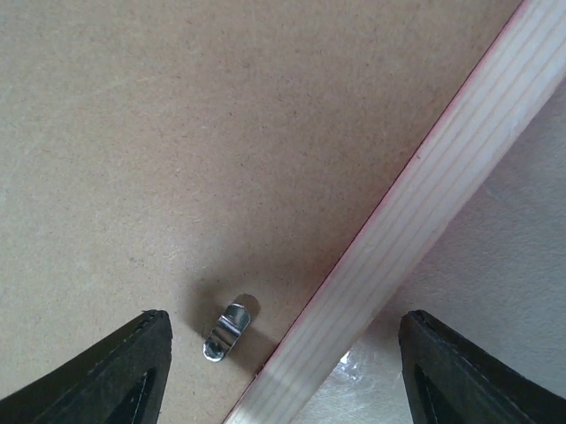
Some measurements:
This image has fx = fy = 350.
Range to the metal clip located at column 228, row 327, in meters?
Roughly 0.112 meters from the viewpoint.

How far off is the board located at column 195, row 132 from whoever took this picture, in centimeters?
Roughly 10.6 centimeters.

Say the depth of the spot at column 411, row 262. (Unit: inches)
I'd say 3.7 inches.

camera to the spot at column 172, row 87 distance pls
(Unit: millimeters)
It's 106 millimeters away.

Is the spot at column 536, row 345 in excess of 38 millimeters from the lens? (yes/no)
yes

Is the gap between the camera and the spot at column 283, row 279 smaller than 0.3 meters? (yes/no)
yes

